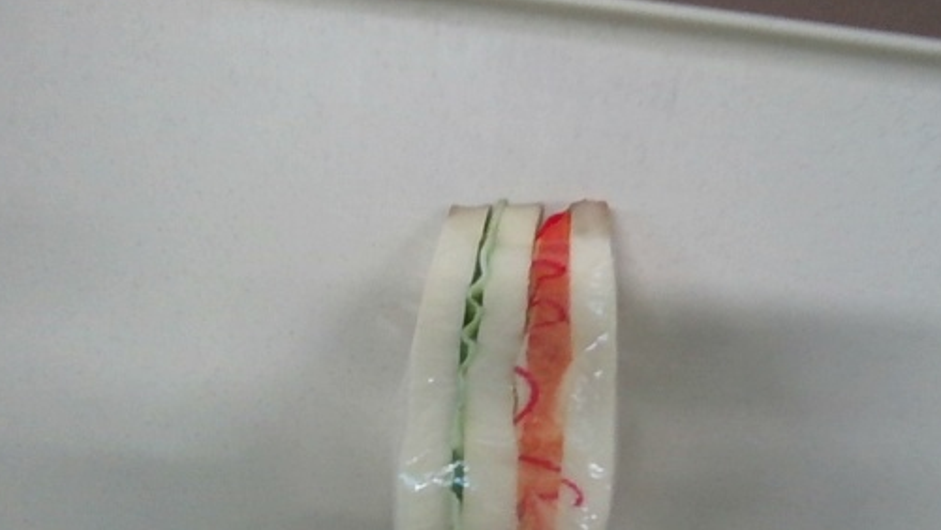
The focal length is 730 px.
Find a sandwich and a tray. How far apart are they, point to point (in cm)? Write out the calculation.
Sandwich: pixel (508, 463), depth ≈ 15.4 cm
Tray: pixel (171, 198), depth ≈ 21.0 cm
Gap in the image plane ≈ 12.3 cm
Depth gap = 21.0 - 15.4 = 5.6 cm
Straight-line distance = sqrt(gap in the image plane^2 + depth gap^2) = sqrt(12.3^2 + 5.6^2) = 13.5 cm
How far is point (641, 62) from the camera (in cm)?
20.2
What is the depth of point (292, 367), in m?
0.22
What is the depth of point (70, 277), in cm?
21.6
